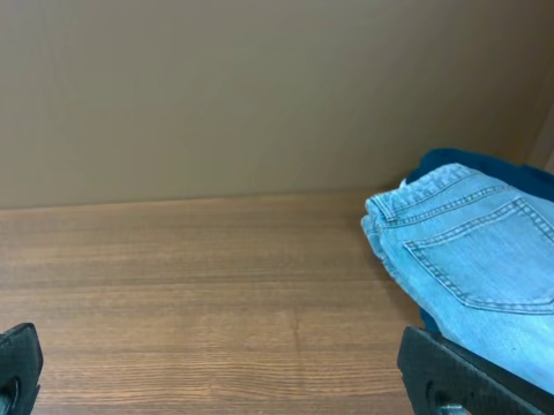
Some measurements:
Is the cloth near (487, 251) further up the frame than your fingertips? Yes.
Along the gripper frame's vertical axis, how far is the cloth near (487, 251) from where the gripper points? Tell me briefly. It's 5.1 in down in the gripper's frame.
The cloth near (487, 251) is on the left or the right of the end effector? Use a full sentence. With respect to the fingers, the cloth near (487, 251) is located on the right.
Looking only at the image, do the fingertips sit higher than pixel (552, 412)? Yes.
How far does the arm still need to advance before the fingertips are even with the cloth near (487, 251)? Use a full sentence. Measured along the approach axis, the fingertips are short of the cloth near (487, 251) by 10.2 in.
